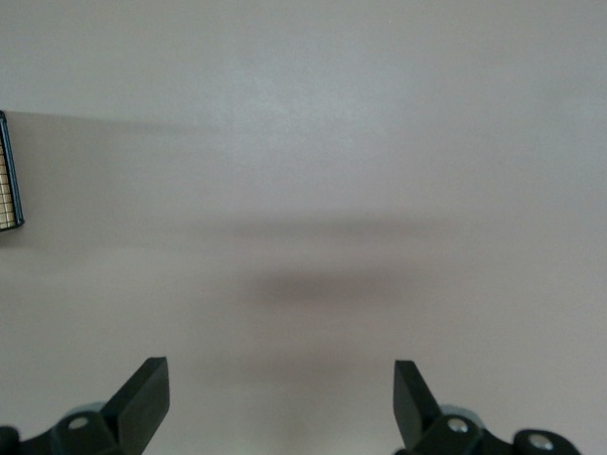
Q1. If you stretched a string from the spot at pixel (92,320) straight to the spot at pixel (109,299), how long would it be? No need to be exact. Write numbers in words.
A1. Four centimetres.

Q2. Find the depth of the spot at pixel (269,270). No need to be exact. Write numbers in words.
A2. Fifty-five centimetres.

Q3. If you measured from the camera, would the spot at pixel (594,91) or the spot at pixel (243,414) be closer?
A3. The spot at pixel (594,91).

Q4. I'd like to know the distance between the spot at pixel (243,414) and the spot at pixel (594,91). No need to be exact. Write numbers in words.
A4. Sixty-eight centimetres.

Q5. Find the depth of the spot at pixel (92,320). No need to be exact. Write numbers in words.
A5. Fifty-seven centimetres.

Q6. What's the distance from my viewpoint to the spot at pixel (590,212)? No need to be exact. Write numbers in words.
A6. Fifty-four centimetres.

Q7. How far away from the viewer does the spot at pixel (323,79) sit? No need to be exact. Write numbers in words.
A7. Fifty-one centimetres.

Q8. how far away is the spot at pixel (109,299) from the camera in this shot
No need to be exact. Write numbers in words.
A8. Fifty-six centimetres.

